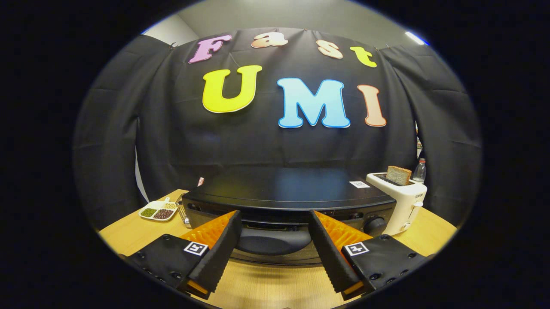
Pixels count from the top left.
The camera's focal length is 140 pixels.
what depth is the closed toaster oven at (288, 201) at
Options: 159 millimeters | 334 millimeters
159 millimeters
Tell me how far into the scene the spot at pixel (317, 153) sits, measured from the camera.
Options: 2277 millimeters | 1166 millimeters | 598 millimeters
598 millimeters
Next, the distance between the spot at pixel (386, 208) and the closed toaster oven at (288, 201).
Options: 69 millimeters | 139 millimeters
139 millimeters
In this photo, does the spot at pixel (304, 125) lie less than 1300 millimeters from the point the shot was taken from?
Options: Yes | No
Yes
